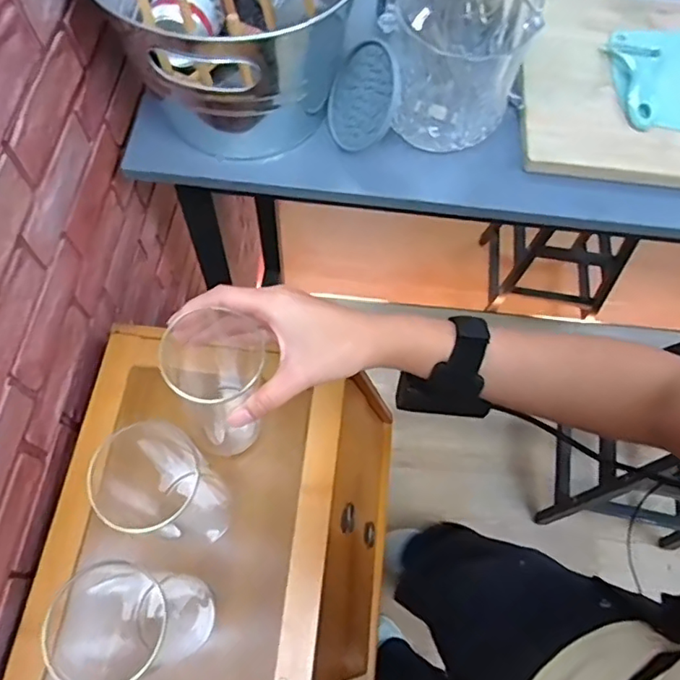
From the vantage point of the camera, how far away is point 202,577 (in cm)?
48.2

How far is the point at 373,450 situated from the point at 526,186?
32.9cm

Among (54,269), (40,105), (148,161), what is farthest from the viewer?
(148,161)

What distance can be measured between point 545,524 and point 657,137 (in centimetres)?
98.8

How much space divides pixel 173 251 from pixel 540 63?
503 mm

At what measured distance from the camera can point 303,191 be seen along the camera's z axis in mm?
552

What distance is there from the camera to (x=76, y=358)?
20.67 inches

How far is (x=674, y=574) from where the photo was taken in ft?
4.077

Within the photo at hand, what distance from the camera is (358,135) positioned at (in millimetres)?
521

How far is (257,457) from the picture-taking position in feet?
1.767

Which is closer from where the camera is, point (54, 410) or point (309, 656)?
point (309, 656)

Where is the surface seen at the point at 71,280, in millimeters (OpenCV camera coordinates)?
(-234, -53, 492)

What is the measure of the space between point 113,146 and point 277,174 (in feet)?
0.520

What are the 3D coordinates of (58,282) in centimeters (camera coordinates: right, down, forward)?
(-23.5, -4.8, 47.2)

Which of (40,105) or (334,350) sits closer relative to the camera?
(334,350)

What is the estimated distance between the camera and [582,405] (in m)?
0.377

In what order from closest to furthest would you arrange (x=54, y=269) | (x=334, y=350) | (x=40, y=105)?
(x=334, y=350), (x=40, y=105), (x=54, y=269)

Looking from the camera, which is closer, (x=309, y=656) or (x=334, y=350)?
(x=334, y=350)

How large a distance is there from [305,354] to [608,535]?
1.172m

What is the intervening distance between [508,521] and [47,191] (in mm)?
1194

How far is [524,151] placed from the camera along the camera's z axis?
0.540m

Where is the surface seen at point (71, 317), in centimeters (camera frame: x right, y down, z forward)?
(-23.9, -2.0, 50.3)

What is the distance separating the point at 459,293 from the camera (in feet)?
5.576
